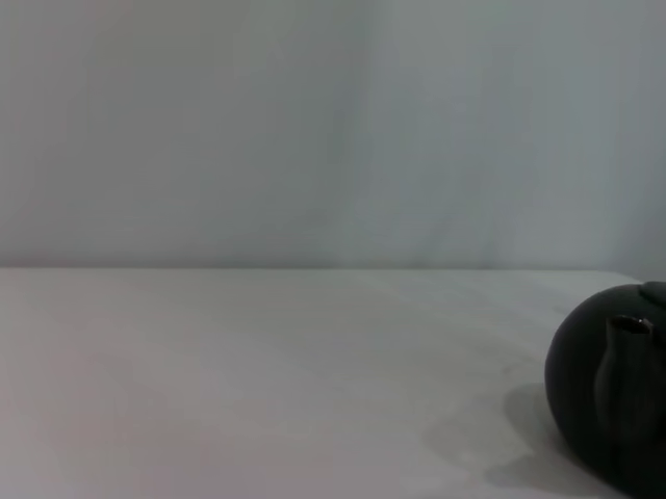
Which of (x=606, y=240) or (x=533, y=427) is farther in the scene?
(x=606, y=240)

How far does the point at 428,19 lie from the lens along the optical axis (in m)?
0.484

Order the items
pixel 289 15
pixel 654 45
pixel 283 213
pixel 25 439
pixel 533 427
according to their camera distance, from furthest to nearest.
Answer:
pixel 654 45 > pixel 283 213 > pixel 289 15 > pixel 533 427 > pixel 25 439

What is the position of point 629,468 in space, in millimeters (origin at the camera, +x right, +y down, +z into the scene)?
(141, 101, 298)

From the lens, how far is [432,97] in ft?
1.694

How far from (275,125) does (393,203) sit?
0.134 m

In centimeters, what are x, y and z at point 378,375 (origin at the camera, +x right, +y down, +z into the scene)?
(3.1, 7.4, 38.0)

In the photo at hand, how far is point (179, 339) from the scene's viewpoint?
385mm

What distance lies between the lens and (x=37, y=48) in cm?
38.8

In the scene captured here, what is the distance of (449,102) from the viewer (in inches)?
20.69

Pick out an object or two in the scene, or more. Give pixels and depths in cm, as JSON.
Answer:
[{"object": "bench", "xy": [260, 374], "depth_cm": 35.8}, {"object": "teapot", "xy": [615, 406], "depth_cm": 29.3}]

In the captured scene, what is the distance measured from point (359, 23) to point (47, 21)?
0.208 meters

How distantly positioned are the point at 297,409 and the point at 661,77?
1.652 ft

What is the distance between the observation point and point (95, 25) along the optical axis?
0.395 m

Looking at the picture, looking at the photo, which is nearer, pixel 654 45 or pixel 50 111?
pixel 50 111

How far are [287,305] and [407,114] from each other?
0.604 feet

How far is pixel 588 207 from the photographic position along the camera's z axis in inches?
25.26

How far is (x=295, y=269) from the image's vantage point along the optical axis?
1.759ft
